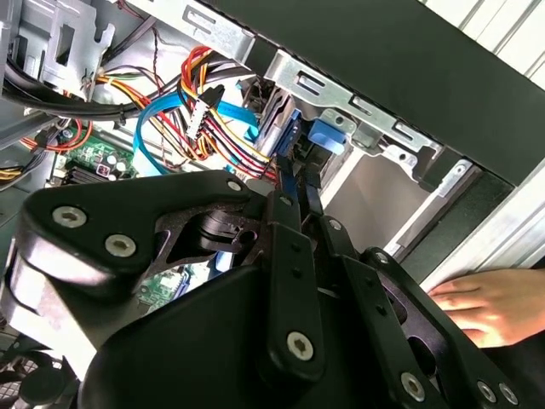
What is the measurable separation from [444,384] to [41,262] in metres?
0.098

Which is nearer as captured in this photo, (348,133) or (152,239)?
(152,239)

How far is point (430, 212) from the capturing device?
164mm

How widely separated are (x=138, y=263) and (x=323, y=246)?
0.214 ft

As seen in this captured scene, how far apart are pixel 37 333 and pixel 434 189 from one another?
156mm

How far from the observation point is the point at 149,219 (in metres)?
0.079

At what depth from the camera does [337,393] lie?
67 millimetres

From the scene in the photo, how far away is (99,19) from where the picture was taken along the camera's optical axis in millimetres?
221

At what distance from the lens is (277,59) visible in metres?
0.130

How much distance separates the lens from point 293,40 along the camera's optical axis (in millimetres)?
123

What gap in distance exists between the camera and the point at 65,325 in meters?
0.066

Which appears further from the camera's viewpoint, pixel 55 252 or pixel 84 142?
pixel 84 142

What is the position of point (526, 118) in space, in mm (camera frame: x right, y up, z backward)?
(105, 34, -136)

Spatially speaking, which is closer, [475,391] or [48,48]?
[475,391]

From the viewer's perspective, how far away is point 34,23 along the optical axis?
26.2cm

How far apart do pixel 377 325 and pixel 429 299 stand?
0.130 feet

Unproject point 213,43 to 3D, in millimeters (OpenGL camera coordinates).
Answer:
(-22, 61, -128)
